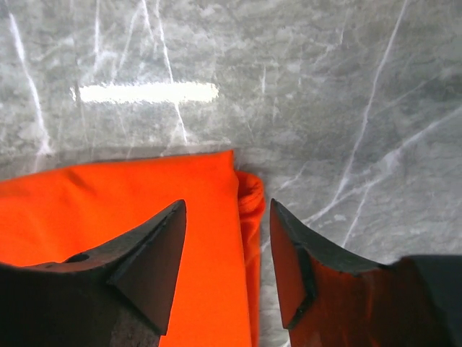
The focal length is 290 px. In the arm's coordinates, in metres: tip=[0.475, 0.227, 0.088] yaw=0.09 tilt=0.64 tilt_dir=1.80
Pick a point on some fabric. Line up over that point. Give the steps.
Fabric: pixel (61, 212)
Going straight down, the gripper lands at: (237, 179)
Offset right in the picture ≈ -0.129 m
Offset up in the picture ≈ -0.026 m
Picture right, in the arm's axes = (cos(yaw), sin(yaw)) = (cos(0.09), sin(0.09)) = (0.996, 0.090)
Picture up, in the arm's axes = (-sin(yaw), cos(yaw)) = (-0.090, 0.996)
Move = offset right · picture right + offset up · picture up = -0.129 · (0.996, 0.090) + (-0.026) · (-0.090, 0.996) = (-0.126, -0.038) m
Target = tip + move = (0.475, 0.227) + (-0.126, -0.038) = (0.349, 0.189) m
Length of the move = √((-0.126)² + (-0.038)²) = 0.132 m
Lined up already (within 0.02 m)? 0.132 ≥ 0.02, so no
